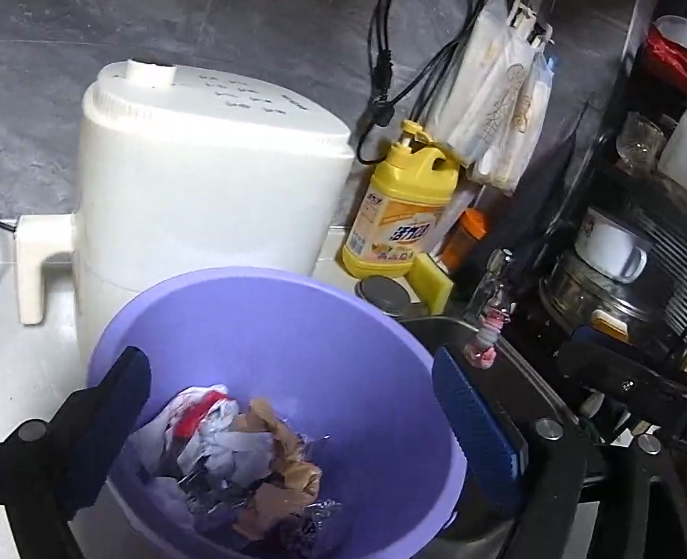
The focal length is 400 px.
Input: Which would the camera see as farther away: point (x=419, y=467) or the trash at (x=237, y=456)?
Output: It would be the trash at (x=237, y=456).
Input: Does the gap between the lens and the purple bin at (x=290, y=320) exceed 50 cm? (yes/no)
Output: no
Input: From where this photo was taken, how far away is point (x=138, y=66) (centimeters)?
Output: It's 21 cm away.
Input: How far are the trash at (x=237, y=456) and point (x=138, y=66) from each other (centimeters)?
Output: That's roughly 27 cm.
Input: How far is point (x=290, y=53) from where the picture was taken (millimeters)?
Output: It's roughly 405 mm from the lens.
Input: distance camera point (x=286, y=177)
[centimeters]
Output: It's roughly 24 cm from the lens.
